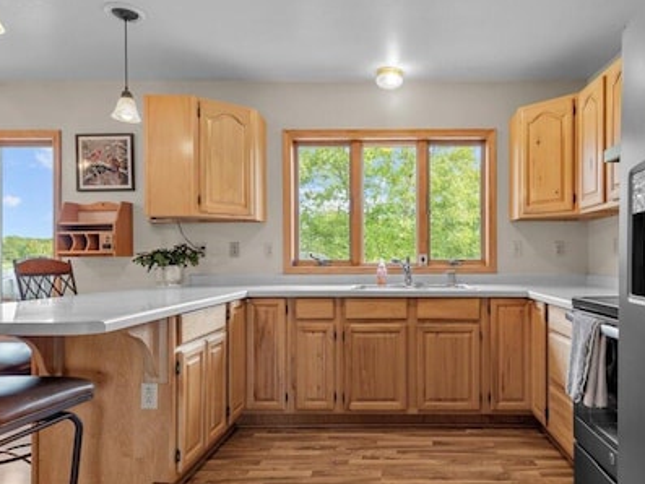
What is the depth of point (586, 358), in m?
1.957
